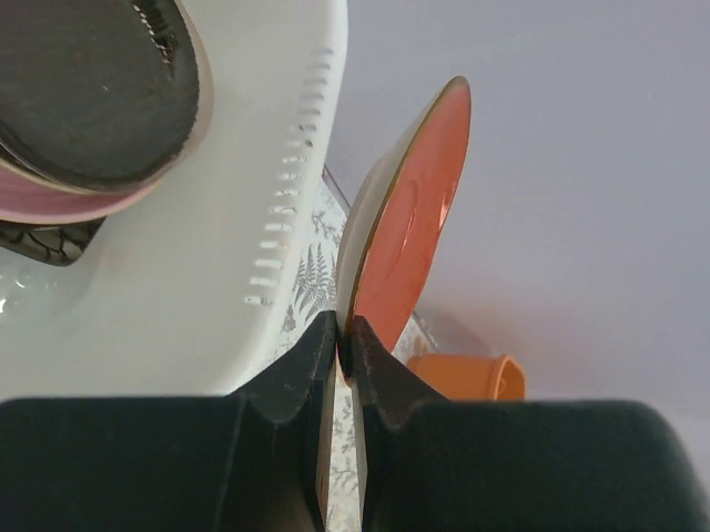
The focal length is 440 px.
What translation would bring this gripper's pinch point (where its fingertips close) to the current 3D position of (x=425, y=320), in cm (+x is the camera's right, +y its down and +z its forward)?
(15.6, 8.1, 70.2)

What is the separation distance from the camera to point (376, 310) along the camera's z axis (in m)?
0.156

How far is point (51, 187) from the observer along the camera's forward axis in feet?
0.728

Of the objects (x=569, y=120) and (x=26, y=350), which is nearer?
(x=26, y=350)

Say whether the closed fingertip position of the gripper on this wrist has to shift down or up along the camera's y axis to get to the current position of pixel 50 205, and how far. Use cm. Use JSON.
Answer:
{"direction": "up", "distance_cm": 5.2}

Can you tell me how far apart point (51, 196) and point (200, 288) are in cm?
9.4

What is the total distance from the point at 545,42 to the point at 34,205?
0.378 meters

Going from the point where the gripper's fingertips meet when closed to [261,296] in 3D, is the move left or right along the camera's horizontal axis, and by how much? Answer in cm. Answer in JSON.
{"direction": "left", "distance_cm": 4.9}

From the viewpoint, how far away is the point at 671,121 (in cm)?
36.4

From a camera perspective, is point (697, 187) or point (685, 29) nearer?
point (685, 29)

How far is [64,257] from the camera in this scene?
26.5 centimetres

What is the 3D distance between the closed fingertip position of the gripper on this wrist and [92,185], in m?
0.175

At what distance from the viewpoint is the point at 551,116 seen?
1.318 feet

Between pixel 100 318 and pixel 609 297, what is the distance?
0.607 meters

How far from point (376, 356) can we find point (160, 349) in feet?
0.646

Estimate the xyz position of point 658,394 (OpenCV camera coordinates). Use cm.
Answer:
(55.7, 22.1, 76.6)

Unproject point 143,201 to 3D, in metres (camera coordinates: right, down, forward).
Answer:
(-0.150, -0.051, 0.320)

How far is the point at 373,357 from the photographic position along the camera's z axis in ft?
0.333

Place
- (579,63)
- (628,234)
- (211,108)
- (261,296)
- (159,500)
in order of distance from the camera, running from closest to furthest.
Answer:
(159,500) → (261,296) → (211,108) → (579,63) → (628,234)

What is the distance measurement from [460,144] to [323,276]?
0.394 m

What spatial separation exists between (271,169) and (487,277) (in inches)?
18.20

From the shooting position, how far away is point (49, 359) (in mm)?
275

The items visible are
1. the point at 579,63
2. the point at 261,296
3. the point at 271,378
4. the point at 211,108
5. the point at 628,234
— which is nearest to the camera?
the point at 271,378

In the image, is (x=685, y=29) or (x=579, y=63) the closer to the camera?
(x=685, y=29)

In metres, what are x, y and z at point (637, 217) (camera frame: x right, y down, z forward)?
(0.312, -0.056, 0.461)

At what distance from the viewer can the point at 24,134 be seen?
0.684ft

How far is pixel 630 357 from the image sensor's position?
0.700 metres
